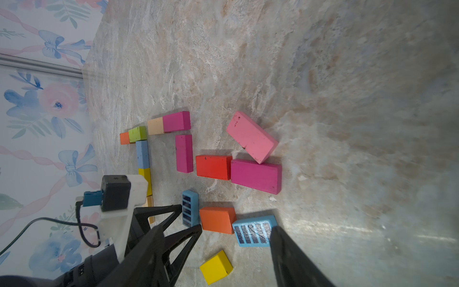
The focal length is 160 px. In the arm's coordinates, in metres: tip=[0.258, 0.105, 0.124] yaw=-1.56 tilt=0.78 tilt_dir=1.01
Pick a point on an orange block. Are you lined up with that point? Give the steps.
Orange block: at (124, 138)
Where the gripper would land, going straight down: (283, 186)
Gap right in the image ~ -0.408 m
Gap up in the image ~ 0.037 m
Image right, in the arm's axes = (cos(yaw), sin(yaw)) = (cos(-1.56), sin(-1.56)) = (0.011, -1.000)
Image up, in the arm's axes = (-sin(yaw), cos(yaw)) = (1.000, 0.011)
Move = gap right * image right + gap up * image up = -0.408 * (0.011, -1.000) + 0.037 * (1.000, 0.011) = (0.033, 0.408) m
New position = tip + move = (0.258, 0.105) + (0.033, 0.408) = (0.291, 0.513) m
Length of the move = sqrt(0.033**2 + 0.408**2) = 0.409 m
Lined up (within 0.02 m)? 0.409 >= 0.02, so no
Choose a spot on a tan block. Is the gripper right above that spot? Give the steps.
Tan block: at (155, 125)
Where the gripper would land, going straight down: (283, 186)
Gap right in the image ~ -0.250 m
Gap up in the image ~ 0.066 m
Image right, in the arm's axes = (cos(yaw), sin(yaw)) = (cos(-1.56), sin(-1.56)) = (0.011, -1.000)
Image up, in the arm's axes = (-sin(yaw), cos(yaw)) = (1.000, 0.011)
Move = gap right * image right + gap up * image up = -0.250 * (0.011, -1.000) + 0.066 * (1.000, 0.011) = (0.063, 0.251) m
New position = tip + move = (0.258, 0.105) + (0.063, 0.251) = (0.321, 0.356) m
Length of the move = sqrt(0.063**2 + 0.251**2) = 0.259 m
Lined up (within 0.02 m)? 0.259 >= 0.02, so no
